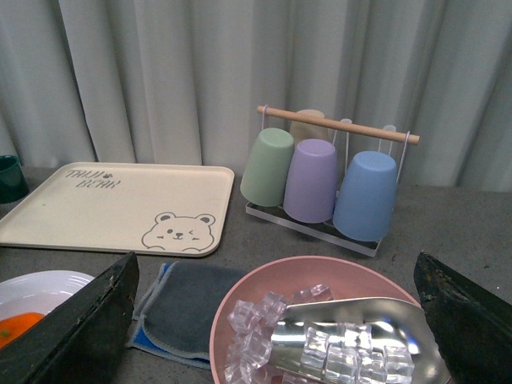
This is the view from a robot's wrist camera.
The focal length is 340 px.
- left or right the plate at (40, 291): left
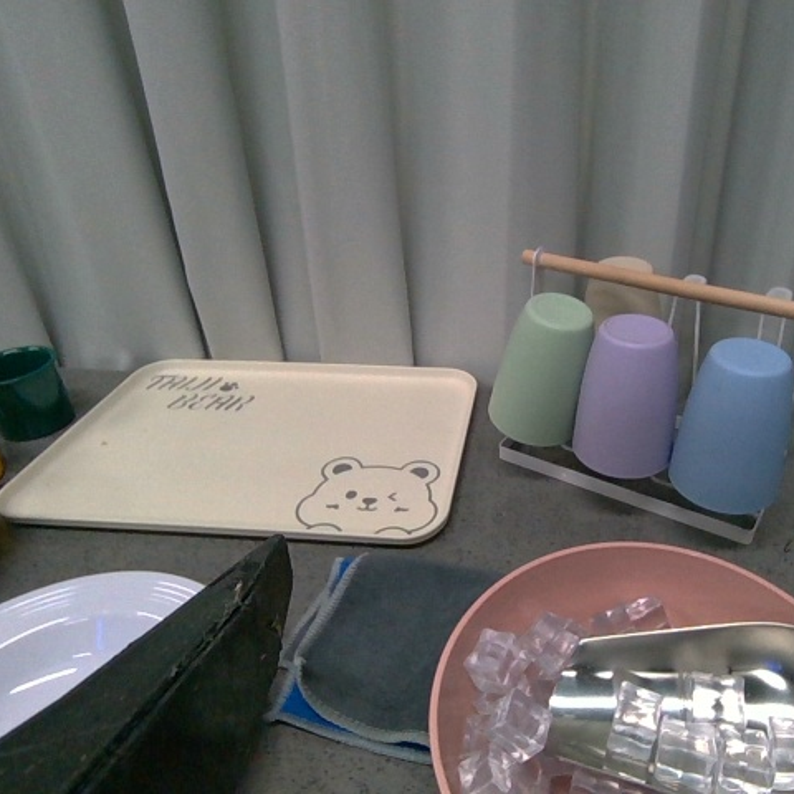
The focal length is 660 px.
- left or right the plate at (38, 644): left
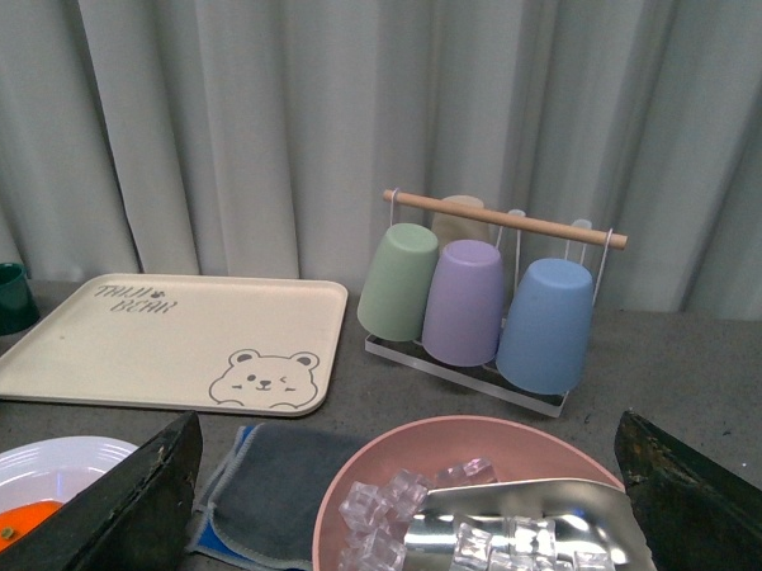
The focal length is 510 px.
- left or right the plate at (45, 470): left
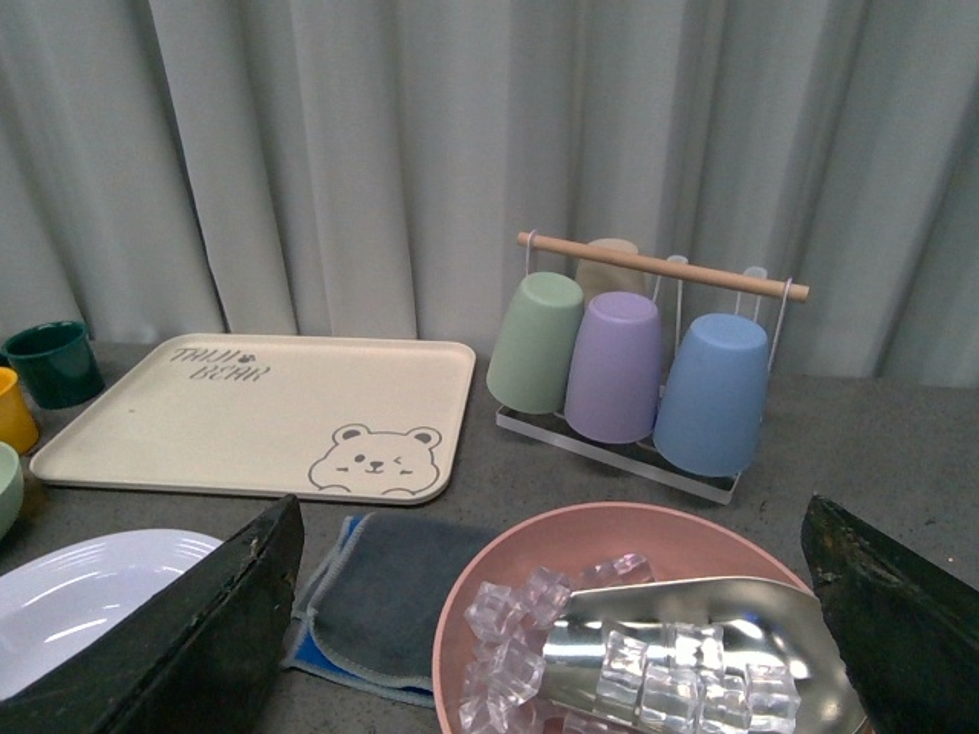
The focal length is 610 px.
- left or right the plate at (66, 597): left
